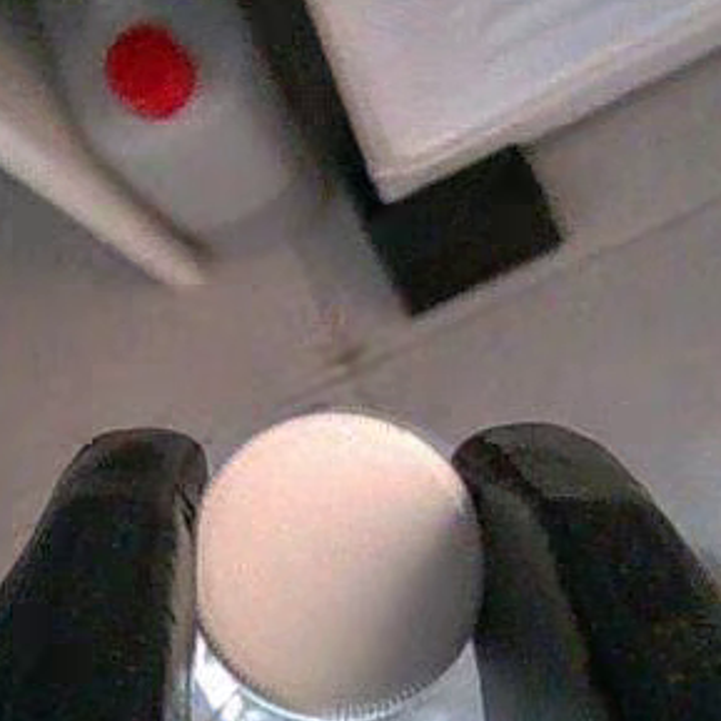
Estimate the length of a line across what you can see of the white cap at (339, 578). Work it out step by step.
Physical span ≈ 2.7 cm
Opposite edges: (339, 412), (339, 719)
Span in the image = 719 - 412 = 307 px
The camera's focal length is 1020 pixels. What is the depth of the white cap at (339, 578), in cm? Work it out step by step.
Depth = focal length · physical span / span in the image = 1020 · 2.7 / 307 = 9.0 cm
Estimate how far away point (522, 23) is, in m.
0.580
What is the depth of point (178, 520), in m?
0.085
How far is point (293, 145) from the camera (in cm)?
55.8
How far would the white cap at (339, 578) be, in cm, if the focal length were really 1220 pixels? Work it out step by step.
Depth = focal length · physical span / span in the image = 1220 · 2.7 / 307 = 10.7 cm
